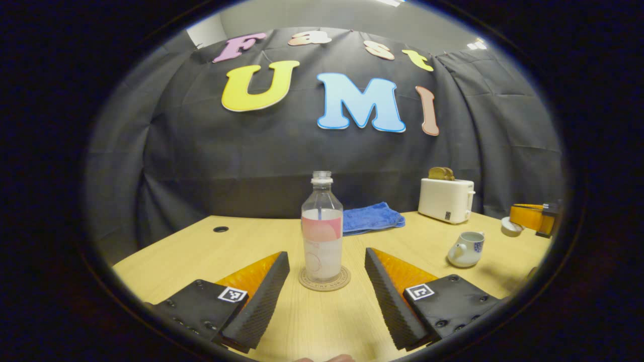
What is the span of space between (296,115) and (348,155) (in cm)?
26.3

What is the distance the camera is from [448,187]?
0.442m

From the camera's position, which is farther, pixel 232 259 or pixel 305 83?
pixel 305 83

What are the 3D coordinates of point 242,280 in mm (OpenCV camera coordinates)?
(-56, 77, 83)

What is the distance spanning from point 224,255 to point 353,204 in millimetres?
489

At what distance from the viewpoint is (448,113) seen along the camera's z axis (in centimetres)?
63.1

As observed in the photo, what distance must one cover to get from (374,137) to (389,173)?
0.584 feet

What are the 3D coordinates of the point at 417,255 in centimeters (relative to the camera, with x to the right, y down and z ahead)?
(21.9, 18.5, 28.8)

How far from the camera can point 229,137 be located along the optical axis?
1.740 ft

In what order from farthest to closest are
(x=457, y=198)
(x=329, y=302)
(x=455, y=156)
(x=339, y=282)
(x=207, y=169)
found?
(x=455, y=156), (x=207, y=169), (x=457, y=198), (x=339, y=282), (x=329, y=302)

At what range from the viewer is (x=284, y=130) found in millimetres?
552

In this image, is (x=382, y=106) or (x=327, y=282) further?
(x=382, y=106)

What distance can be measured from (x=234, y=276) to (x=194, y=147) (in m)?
0.692

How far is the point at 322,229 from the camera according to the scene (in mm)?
216

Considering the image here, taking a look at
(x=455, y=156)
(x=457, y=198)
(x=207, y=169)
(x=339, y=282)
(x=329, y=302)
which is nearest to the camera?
(x=329, y=302)

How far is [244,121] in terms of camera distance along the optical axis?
20.90 inches

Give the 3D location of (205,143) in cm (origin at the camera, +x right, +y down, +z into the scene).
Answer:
(-48.5, -19.2, 51.6)

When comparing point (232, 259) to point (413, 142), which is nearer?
point (232, 259)

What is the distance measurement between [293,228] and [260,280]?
438 millimetres

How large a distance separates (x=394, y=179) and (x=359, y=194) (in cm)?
16.6

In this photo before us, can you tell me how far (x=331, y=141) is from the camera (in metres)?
0.571

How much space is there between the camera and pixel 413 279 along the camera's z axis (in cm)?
7.9

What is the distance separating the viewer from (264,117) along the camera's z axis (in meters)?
0.539
